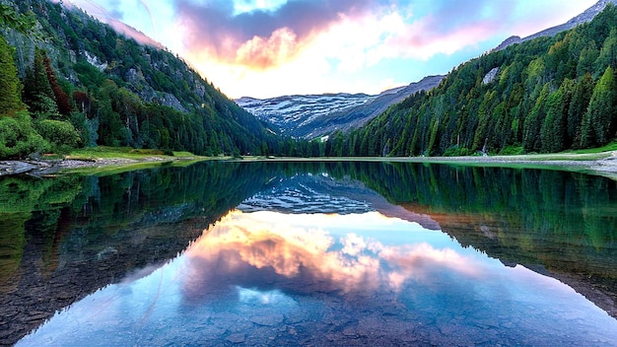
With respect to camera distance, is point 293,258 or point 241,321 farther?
point 293,258

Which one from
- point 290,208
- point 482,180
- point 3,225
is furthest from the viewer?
point 482,180

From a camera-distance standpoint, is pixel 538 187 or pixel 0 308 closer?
pixel 0 308

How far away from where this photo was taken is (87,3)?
42656 millimetres

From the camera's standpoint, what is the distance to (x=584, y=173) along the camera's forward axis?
133 feet

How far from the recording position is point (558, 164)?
2467 inches

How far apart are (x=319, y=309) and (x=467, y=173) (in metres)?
47.6

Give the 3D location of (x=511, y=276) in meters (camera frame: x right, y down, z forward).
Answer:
(4.78, 2.43, 8.38)

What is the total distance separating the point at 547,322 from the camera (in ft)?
20.0

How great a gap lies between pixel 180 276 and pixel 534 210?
54.9 ft

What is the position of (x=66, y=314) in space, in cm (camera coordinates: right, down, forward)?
(-427, 250, 627)

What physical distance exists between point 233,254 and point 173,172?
43.4 m

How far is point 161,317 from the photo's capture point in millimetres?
6309

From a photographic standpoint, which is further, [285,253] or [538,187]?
[538,187]

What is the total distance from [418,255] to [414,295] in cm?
324

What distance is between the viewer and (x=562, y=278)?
8117mm

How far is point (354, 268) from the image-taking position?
9.16 metres

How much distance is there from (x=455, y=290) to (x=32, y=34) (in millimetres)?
13543

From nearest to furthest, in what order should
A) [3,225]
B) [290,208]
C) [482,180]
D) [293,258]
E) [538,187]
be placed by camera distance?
[293,258] < [3,225] < [290,208] < [538,187] < [482,180]

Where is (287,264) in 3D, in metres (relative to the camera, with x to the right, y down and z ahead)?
(-0.57, 2.44, 9.50)

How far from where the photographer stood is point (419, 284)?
26.2 feet

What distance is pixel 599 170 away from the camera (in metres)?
46.6

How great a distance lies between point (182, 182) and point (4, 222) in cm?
2022
